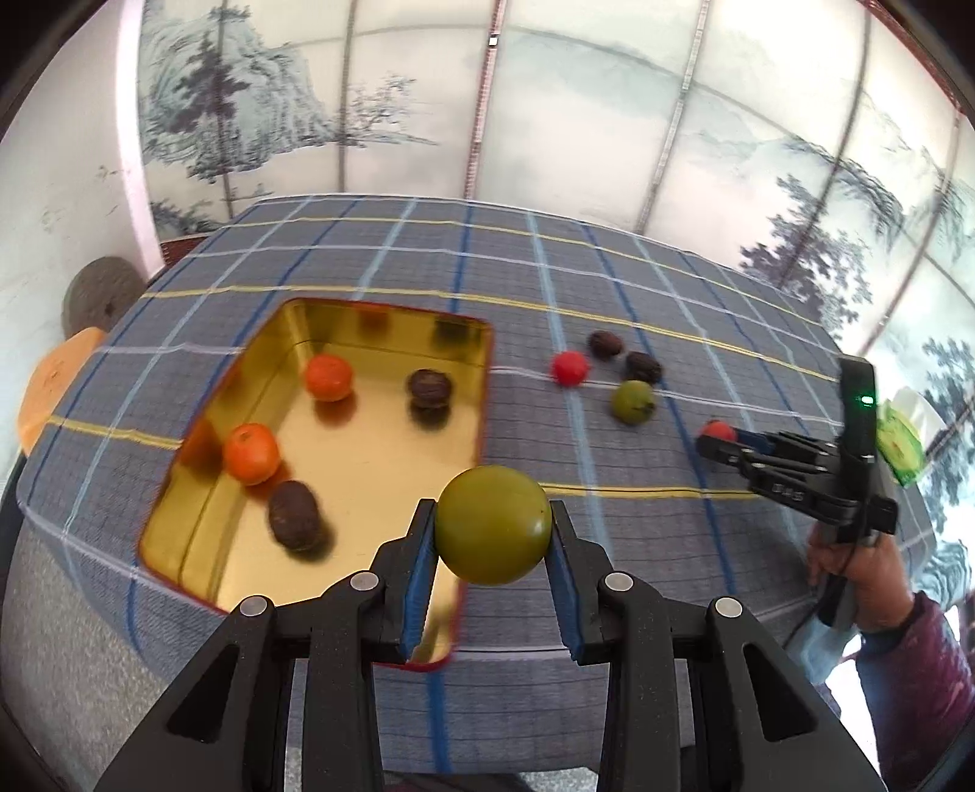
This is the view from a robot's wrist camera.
Operator: With x increasing rightward, is the step dx from the image centre to the wrinkled dark brown fruit at (x=641, y=367) positive?
Robot: yes
Operator: If the image were rotated 90 degrees counterclockwise, would the wrinkled dark brown fruit at (x=641, y=367) be below or above the yellow-green fruit at (x=492, y=526)?
Robot: above
Operator: In a list sorted by increasing x-coordinate, would an object exactly at the image centre come after or before the smooth round green fruit at (x=634, y=403)?
Robot: before
Operator: Suppose the yellow-green fruit at (x=492, y=526) were placed in the wrinkled dark brown fruit at (x=641, y=367)'s spot. Would it appear smaller in the camera image than it does now?
Robot: yes
Operator: After mirroring the image top-to-bottom, which would appear higher, the smooth round green fruit at (x=634, y=403) or the yellow-green fruit at (x=492, y=526)?
Robot: the yellow-green fruit
Operator: Should the camera swing right or left to bring the smooth round green fruit at (x=634, y=403) toward the centre of the view?
Robot: right
